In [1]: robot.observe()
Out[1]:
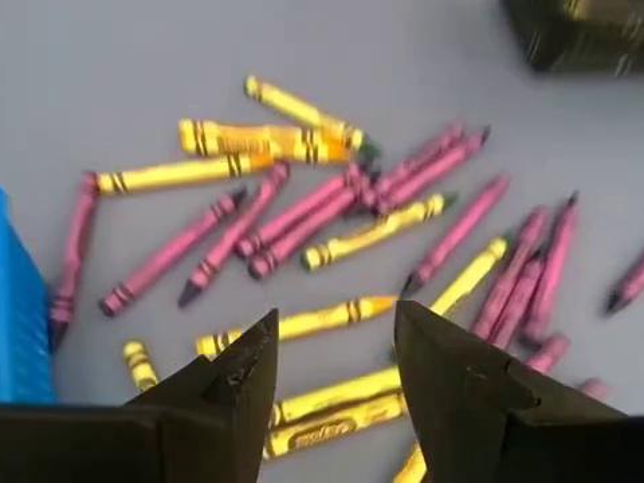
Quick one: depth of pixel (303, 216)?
22.1cm

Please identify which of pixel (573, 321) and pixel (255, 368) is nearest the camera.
pixel (255, 368)

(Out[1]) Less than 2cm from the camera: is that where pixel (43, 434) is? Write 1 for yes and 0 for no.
0

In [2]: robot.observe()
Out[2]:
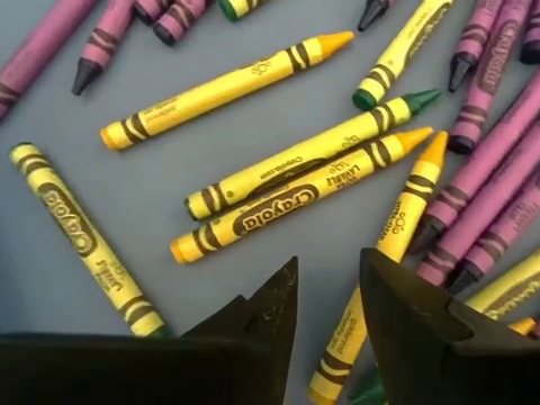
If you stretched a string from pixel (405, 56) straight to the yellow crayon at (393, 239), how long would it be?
6.0cm

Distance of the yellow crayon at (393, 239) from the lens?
10.9cm

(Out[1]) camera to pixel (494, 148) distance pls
25.9cm

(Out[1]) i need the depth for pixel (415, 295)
21.2cm

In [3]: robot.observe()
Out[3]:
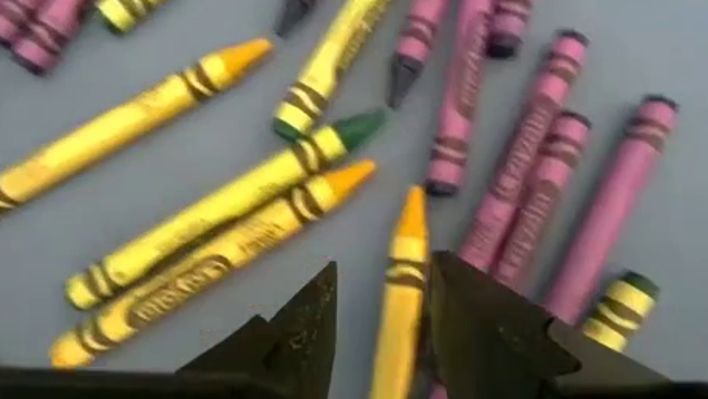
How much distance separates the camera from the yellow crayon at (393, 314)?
11.9cm

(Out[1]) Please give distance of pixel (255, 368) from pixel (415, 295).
15.2cm

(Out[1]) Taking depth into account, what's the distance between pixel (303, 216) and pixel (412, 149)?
7.9cm

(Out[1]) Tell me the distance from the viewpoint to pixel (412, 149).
25.3cm

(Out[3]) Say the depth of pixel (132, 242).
12.4cm

